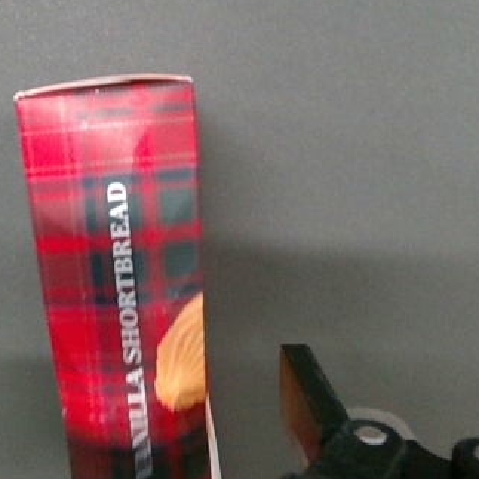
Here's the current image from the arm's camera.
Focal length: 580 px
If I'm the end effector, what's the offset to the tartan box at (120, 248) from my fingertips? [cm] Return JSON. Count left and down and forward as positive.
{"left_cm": 0, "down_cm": -4, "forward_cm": -3}
